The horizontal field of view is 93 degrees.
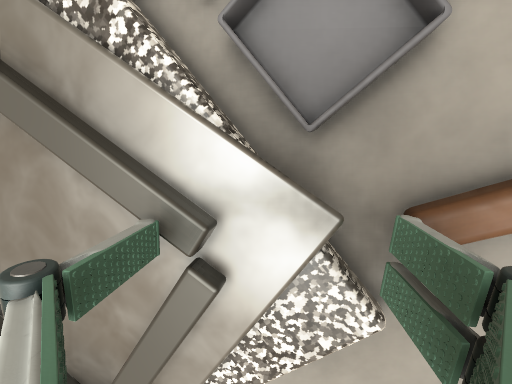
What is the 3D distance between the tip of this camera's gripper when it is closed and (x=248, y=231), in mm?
17

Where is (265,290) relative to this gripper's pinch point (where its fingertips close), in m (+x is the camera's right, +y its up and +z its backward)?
(-0.001, -0.037, -0.012)

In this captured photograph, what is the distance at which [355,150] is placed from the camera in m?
0.183

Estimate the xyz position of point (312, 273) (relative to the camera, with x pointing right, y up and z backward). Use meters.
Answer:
(0.042, -0.061, -0.182)

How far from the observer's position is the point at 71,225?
219 millimetres

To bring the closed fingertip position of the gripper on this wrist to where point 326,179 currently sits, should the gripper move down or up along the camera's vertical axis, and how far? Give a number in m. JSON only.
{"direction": "up", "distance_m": 0.048}

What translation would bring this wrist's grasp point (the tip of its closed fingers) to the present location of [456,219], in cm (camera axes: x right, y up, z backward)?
(11.9, 2.0, 1.8)

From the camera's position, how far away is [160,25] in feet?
0.653

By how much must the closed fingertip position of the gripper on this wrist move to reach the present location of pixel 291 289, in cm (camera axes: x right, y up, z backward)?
(1.9, -3.8, -1.8)

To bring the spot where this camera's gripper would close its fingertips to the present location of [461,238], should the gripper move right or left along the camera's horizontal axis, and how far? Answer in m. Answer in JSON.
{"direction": "right", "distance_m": 0.123}

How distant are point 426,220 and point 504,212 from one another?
0.041 m

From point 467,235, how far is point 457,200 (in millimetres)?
23

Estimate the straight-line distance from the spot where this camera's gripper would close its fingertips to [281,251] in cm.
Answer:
1.1

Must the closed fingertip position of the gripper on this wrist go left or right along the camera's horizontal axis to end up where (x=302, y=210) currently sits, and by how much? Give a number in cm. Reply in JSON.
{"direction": "right", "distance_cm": 2.3}

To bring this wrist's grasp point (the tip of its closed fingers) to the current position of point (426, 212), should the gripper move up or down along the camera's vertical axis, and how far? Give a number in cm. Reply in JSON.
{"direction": "up", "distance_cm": 2.4}

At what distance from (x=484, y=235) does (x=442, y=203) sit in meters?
0.029

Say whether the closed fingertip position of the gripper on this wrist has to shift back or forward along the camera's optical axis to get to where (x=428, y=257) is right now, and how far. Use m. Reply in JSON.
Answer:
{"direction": "back", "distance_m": 0.045}

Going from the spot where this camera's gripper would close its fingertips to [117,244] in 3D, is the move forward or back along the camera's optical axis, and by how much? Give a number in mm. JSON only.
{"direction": "back", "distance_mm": 39}

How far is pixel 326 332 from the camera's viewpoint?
190 mm

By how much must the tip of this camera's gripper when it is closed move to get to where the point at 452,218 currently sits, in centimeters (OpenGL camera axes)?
(11.6, 2.1, 1.8)
